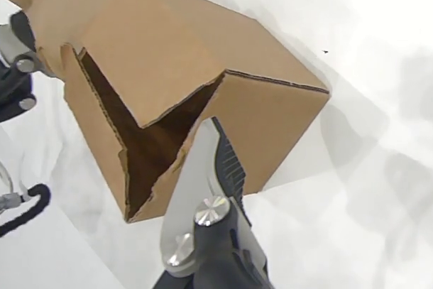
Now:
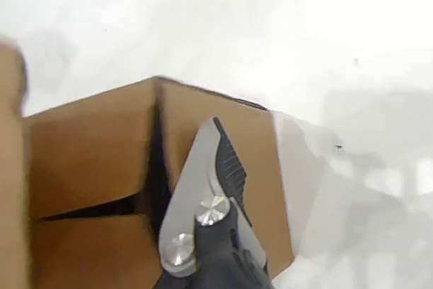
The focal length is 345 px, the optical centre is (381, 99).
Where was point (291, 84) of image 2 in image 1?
out of view
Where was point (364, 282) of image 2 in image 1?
[335, 164]
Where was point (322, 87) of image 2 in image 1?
[315, 1]
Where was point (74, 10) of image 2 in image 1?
out of view
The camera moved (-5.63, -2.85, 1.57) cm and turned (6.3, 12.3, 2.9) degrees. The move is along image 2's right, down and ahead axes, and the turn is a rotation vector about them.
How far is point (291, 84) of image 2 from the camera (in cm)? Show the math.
Same point in image 1: out of view, so can't triangulate
Estimated depth ≈ 19.1 cm
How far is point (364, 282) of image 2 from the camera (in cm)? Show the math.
Same point in image 1: (335, 164)
Lens distortion: small
Without the rotation = (335, 164) rotated by (-6.3, -12.3, -2.9) degrees = (258, 214)
Parallax in x = 258 − 364 = -106 px
Pixels from centre = 258 − 381 = -123 px
Depth = (focal length × move right − pixels from centre × move ahead) / parallax = (345 × (-5.63) − (-123) × 1.57) / (-106) = (-1942.35 − (-193.11)) / (-106) = -1749.24 / (-106) = 16.5 cm
